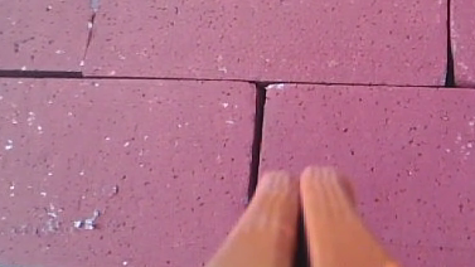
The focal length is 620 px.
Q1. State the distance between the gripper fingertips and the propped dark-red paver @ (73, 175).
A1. around 31.5 centimetres

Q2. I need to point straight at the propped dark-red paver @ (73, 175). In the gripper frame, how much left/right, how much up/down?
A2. left 14.3 centimetres, then down 14.0 centimetres

